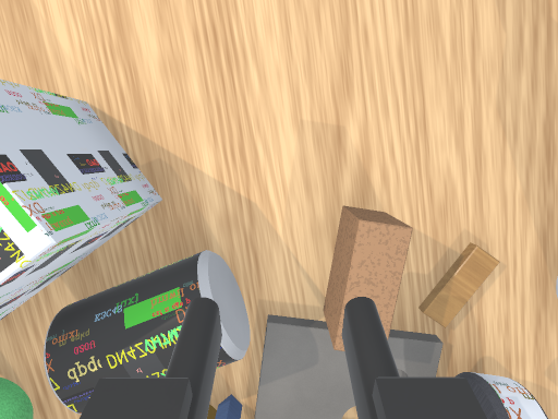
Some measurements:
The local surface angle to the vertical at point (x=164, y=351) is 88°.
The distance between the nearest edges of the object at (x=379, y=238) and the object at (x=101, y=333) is 55 mm.
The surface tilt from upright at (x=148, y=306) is 48°.
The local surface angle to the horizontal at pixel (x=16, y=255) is 0°.
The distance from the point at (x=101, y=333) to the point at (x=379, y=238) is 171 mm.
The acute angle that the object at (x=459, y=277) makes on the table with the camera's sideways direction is 56°.
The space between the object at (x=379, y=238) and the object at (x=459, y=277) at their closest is 41 mm.
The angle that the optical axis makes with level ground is 81°.
